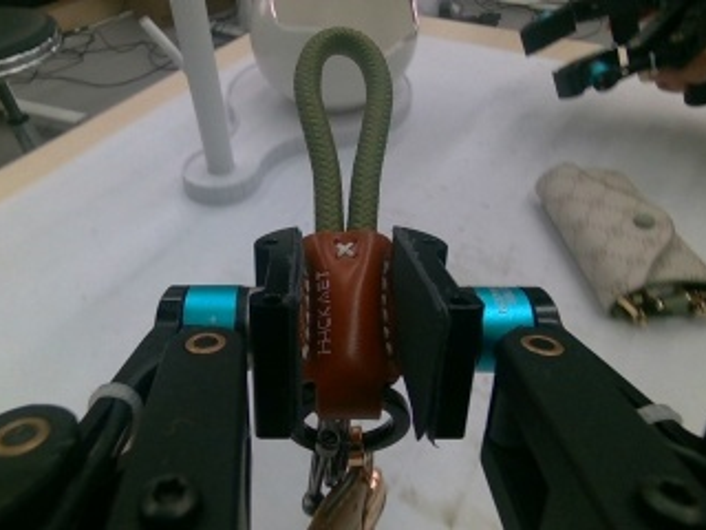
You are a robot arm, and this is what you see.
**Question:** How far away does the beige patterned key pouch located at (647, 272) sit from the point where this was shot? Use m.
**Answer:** 0.243

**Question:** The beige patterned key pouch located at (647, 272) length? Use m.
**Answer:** 0.111

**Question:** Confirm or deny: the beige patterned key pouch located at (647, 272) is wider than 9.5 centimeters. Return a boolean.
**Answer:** False

